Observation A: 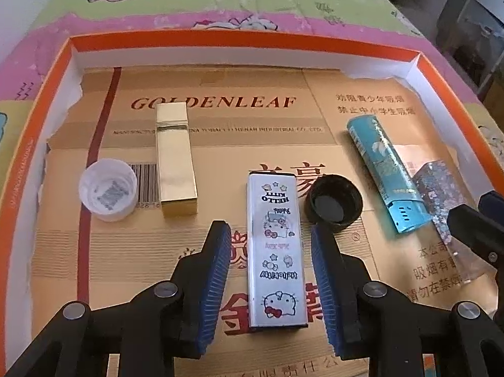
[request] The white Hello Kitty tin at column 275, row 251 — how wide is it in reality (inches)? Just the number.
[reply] 1.0
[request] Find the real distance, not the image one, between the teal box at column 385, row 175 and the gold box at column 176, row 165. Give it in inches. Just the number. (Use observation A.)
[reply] 4.7
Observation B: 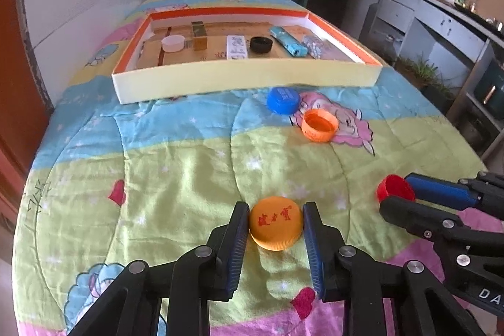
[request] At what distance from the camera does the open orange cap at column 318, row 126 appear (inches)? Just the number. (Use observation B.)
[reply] 7.6
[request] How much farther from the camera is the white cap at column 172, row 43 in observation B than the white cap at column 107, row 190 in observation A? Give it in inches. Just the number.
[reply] 4.0
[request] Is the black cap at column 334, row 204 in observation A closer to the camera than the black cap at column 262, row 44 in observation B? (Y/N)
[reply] Y.
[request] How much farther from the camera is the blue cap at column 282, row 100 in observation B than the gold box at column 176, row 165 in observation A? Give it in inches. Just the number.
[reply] 1.9
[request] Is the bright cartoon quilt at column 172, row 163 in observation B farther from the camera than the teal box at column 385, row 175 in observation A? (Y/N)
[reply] N.
